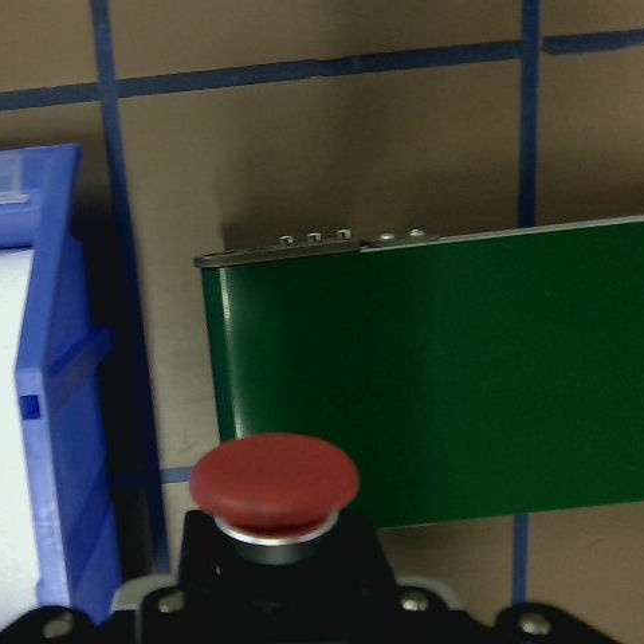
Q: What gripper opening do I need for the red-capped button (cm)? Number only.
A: 4
